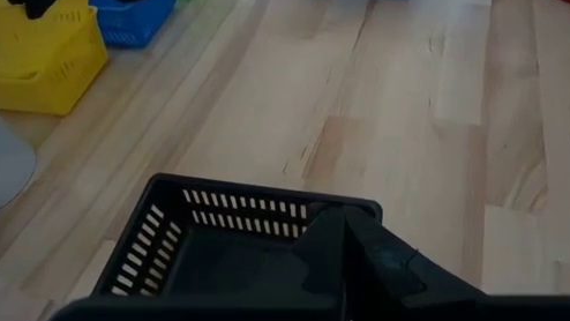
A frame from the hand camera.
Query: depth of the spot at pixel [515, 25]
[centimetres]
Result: 40.8 centimetres
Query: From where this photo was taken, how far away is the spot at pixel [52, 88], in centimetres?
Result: 36.0 centimetres
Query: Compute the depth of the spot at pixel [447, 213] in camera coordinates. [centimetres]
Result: 28.2 centimetres
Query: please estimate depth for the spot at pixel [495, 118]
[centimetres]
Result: 33.2 centimetres
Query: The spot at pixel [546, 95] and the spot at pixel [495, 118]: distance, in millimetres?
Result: 64 millimetres
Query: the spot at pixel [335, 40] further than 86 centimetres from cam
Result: No
